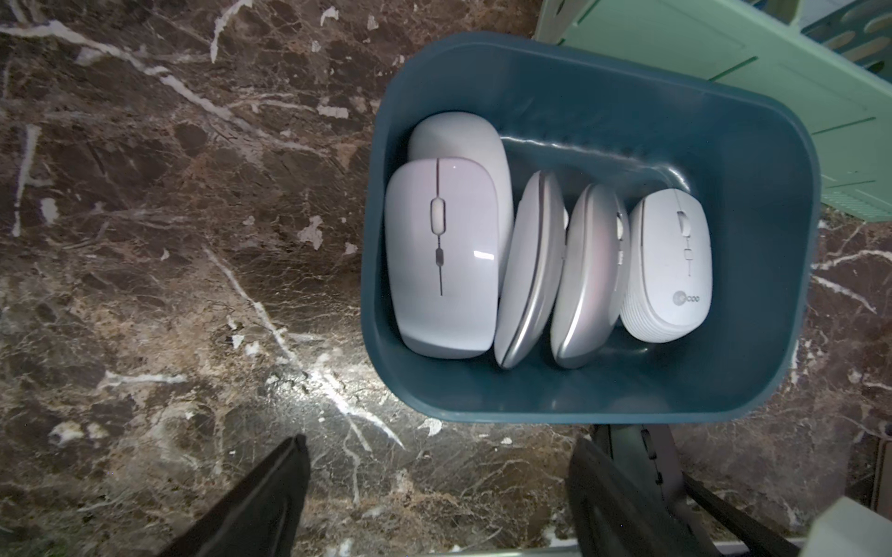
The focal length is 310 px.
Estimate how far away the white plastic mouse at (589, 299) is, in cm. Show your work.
Actual size ≈ 10.6 cm
Edges: (578, 366), (609, 187)
Apparent size = sqrt((609 - 578)^2 + (366 - 187)^2) = 182 px
Depth = focal length * actual size / apparent size = 310 * 10.6 / 182 = 18.1 cm
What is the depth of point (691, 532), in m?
0.213
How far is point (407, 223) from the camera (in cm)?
14.9
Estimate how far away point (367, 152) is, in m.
0.193
